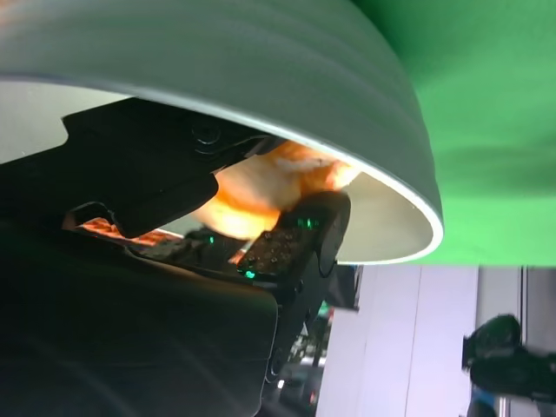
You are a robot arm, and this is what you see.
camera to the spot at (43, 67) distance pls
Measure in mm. 62 mm
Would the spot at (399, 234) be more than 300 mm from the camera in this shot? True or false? false
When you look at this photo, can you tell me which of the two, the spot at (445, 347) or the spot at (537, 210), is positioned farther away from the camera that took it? the spot at (445, 347)
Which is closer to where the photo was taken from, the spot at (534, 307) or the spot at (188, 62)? the spot at (188, 62)
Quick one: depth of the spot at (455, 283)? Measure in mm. 2056 mm
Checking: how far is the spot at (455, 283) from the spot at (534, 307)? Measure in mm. 418 mm
